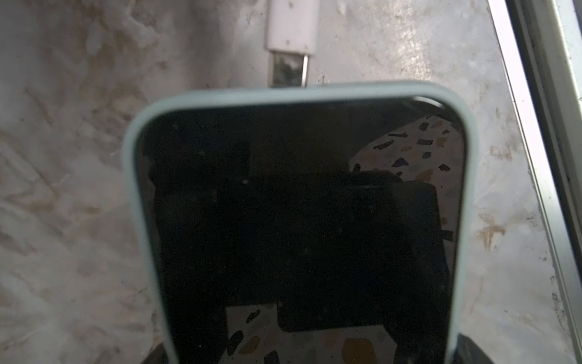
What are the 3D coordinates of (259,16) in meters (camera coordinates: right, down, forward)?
(-0.013, -0.067, 0.142)

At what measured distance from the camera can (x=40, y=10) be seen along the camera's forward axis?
5.73 inches

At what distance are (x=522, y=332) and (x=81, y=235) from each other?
0.667 feet

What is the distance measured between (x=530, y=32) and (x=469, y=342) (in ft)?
0.434

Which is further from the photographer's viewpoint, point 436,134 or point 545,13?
point 545,13

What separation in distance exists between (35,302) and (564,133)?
247 millimetres

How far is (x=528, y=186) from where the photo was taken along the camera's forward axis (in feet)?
0.473

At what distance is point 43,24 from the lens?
5.75 inches

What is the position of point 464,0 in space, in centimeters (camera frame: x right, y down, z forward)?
(7.7, -7.5, 13.8)

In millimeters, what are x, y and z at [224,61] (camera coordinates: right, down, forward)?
(-28, -49, 144)

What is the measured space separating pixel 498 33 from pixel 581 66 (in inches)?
1.55

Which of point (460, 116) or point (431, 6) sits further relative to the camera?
point (431, 6)

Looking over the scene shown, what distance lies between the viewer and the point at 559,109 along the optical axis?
0.465ft

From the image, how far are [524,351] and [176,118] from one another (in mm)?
178

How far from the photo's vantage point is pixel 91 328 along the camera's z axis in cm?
15.7

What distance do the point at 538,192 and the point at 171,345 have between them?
0.517ft

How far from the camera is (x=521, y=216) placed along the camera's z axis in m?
0.145

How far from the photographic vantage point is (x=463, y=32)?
0.139 m

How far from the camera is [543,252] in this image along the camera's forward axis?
146 millimetres

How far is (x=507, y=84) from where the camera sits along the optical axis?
141 millimetres

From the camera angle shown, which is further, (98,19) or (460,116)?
(98,19)
